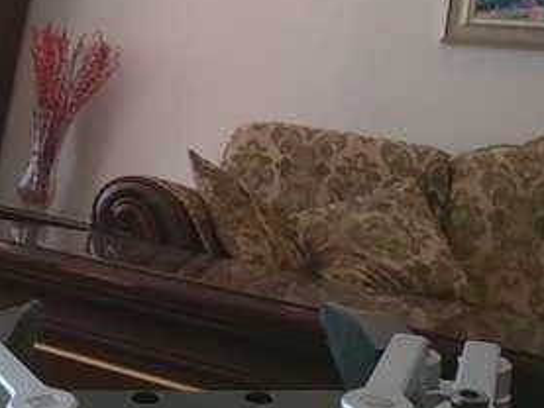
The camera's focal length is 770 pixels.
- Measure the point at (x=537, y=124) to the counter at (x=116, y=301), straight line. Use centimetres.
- 224 centimetres
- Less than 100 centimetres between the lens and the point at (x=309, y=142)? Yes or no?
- no
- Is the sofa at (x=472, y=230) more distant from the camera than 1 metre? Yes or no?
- yes
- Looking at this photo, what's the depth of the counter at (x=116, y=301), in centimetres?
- 78 centimetres
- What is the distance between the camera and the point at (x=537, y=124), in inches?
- 108 inches
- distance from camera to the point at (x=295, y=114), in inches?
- 116 inches
